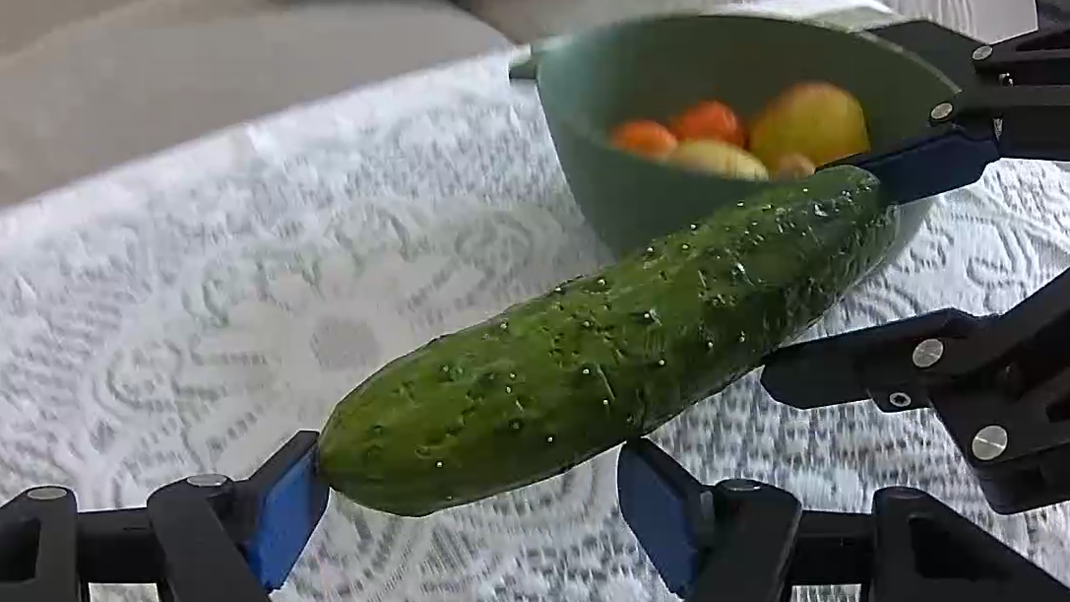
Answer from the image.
Tell me how far into the scene the cucumber located at (507, 401) sits, measured from the camera. Round it. Answer in a sentence. -> The z-distance from the camera to the cucumber located at (507, 401) is 13cm.
I'm about to grab the cucumber located at (507, 401). How wide is it? Round it. Answer in a sentence. -> The breadth of the cucumber located at (507, 401) is about 3cm.
Can you estimate how far the bowl located at (650, 68) is from the cucumber located at (507, 401)? Round it. Answer in a sentence. -> The straight-line distance between the cucumber located at (507, 401) and the bowl located at (650, 68) is 29cm.
